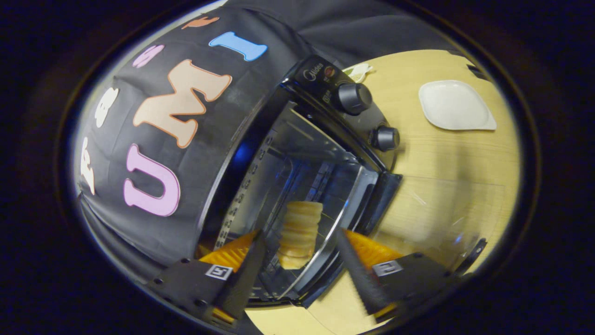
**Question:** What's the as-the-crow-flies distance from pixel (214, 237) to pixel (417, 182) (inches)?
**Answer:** 9.3

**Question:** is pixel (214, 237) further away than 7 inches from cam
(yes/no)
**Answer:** no

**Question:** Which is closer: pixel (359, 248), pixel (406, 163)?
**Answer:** pixel (359, 248)

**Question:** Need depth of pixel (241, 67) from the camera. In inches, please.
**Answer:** 17.7

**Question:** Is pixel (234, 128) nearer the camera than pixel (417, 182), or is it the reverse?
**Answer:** pixel (417, 182)

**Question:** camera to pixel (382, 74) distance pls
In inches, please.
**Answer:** 11.6

